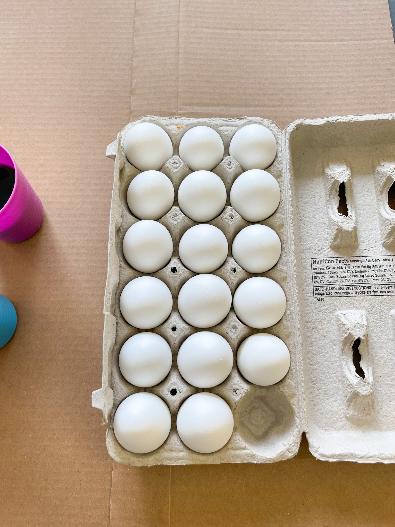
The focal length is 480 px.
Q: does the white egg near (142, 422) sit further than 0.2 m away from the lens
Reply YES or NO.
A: YES.
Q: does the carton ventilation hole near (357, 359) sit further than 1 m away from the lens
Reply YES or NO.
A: NO.
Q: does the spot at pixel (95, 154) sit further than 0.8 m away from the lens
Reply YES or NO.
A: NO.
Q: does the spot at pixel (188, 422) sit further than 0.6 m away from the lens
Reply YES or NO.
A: NO.
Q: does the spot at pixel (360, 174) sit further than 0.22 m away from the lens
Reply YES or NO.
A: YES.
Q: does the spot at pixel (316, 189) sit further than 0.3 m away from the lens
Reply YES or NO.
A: YES.
